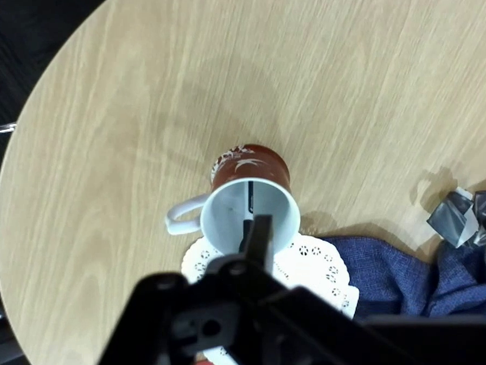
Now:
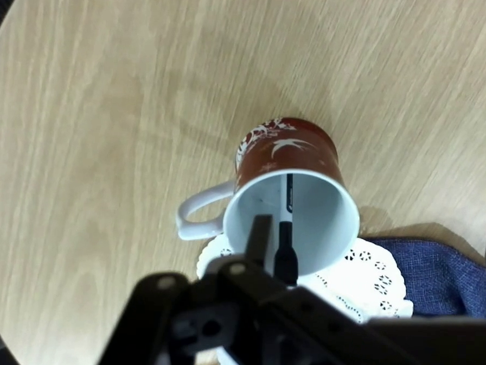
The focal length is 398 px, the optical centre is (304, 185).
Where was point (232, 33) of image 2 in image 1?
[205, 85]
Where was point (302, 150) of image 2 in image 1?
[258, 166]
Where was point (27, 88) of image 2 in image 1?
[52, 129]
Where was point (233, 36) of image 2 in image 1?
[205, 87]
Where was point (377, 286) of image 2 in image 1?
[328, 276]
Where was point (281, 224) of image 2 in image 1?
[244, 222]
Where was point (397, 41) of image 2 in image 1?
[325, 87]
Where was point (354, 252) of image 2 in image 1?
[307, 248]
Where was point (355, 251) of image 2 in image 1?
[308, 247]
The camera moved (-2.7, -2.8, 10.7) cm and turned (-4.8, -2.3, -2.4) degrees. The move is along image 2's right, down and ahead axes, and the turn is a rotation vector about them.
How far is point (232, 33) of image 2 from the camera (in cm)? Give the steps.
Match in image 1: (205, 85)
Lens distortion: small
Corrected for the turn = (205, 85) rotated by (4.8, 2.3, 2.4) degrees = (225, 46)
Parallax in y = 46 − 33 = 13 px
Pixels from centre = 46 − 185 = -139 px
Depth = (focal length × move down − pixels from centre × move ahead) ÷ parallax = (398 × (-2.8) − (-139) × 10.7) ÷ 13 = (-1114.4 − (-1487.3)) ÷ 13 = 372.9 ÷ 13 = 28.7 cm
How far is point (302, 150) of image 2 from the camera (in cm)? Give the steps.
Match in image 1: (258, 166)
Lens distortion: small
Corrected for the turn = (258, 166) rotated by (4.8, 2.3, 2.4) degrees = (275, 131)
Parallax in x = 275 − 302 = -27 px
Pixels from centre = 275 − 304 = -29 px
Depth = (focal length × move right − pixels from centre × move ahead) ÷ parallax = (398 × (-2.7) − (-29) × 10.7) ÷ (-27) = (-1074.6 − (-310.3)) ÷ (-27) = -764.3 ÷ (-27) = 28.3 cm
